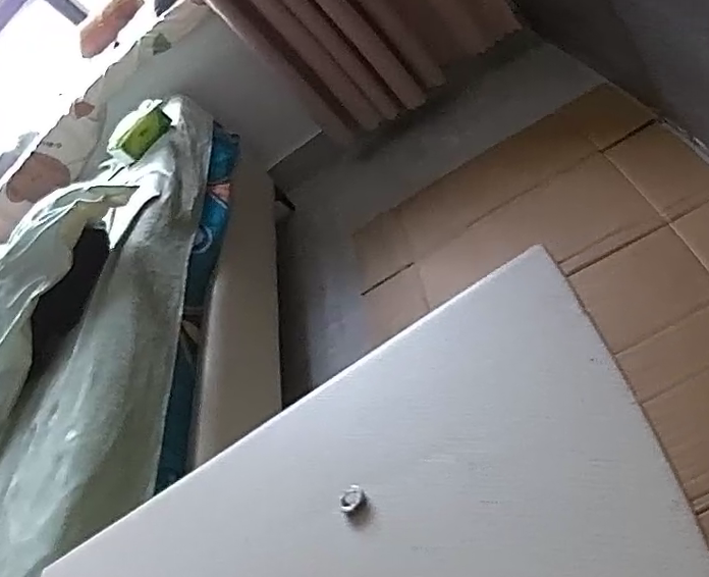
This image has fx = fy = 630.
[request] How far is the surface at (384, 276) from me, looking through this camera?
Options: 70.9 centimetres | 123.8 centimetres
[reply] 123.8 centimetres
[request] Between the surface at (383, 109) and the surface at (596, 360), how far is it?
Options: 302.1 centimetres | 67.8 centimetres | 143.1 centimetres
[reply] 143.1 centimetres
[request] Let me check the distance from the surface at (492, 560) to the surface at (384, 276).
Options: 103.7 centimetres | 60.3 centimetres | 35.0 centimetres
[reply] 103.7 centimetres
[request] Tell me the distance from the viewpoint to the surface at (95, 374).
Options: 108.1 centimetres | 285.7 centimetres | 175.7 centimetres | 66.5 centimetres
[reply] 66.5 centimetres
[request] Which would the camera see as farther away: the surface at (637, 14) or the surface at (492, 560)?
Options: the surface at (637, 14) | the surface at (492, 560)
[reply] the surface at (637, 14)
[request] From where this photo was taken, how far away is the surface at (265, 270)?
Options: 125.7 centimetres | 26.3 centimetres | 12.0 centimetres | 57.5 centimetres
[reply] 125.7 centimetres
